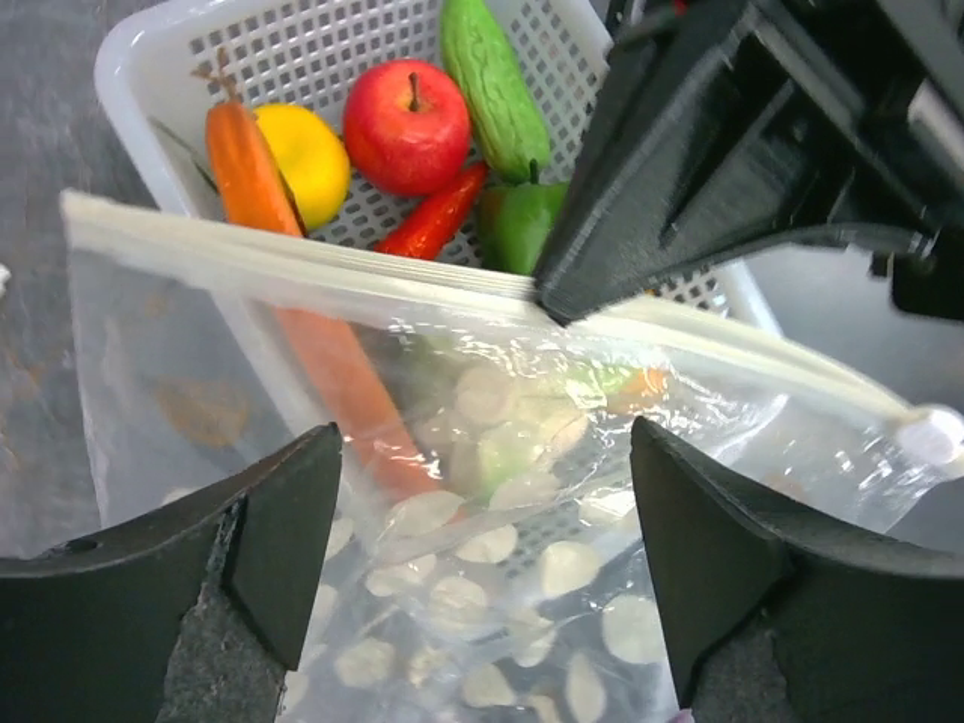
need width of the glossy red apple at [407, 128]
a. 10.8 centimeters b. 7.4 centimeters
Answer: b
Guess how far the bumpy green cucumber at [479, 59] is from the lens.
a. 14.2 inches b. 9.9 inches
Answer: a
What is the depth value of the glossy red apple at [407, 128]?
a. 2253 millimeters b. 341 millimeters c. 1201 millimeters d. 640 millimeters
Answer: b
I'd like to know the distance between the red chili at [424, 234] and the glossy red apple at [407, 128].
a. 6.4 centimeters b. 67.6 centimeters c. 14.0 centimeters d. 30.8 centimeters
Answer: a
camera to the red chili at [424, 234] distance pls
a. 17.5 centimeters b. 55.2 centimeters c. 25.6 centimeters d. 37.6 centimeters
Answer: d
